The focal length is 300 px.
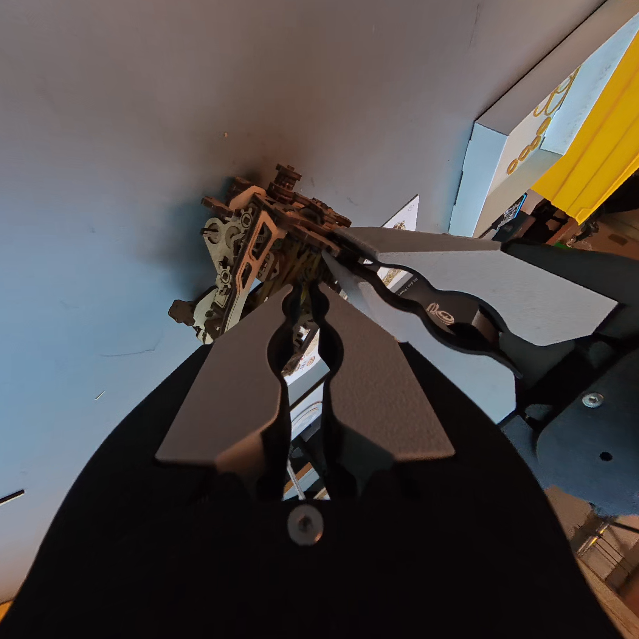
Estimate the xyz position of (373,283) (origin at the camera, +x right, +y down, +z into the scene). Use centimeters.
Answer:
(2.2, -1.5, 12.8)

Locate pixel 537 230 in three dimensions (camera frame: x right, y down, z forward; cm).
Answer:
(145.6, -60.0, 207.1)

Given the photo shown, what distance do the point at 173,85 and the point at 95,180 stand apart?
0.155ft

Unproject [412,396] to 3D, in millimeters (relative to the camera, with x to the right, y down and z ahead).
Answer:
(24, 19, 79)

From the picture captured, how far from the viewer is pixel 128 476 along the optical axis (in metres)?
0.06

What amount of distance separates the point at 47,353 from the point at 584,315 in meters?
0.23

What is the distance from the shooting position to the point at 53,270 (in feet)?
0.41

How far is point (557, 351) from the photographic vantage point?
0.424ft

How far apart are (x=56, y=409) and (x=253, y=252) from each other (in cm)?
16.0

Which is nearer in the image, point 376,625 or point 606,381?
point 376,625

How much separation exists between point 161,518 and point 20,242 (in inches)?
4.90

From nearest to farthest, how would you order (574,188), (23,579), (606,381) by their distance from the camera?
1. (606,381)
2. (23,579)
3. (574,188)

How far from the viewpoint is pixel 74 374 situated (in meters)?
0.17

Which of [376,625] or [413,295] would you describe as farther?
[413,295]

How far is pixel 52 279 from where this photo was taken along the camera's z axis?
0.13 m

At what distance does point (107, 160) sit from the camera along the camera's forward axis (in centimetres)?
11.4

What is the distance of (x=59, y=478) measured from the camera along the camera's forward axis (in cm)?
22.3

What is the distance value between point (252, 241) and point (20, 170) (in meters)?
0.08

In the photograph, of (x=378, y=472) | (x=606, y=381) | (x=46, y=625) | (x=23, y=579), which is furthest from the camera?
(x=23, y=579)

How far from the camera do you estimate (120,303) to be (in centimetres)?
15.9

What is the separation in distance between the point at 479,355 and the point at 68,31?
0.17 meters

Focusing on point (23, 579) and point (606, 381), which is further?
point (23, 579)

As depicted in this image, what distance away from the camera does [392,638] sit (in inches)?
1.60
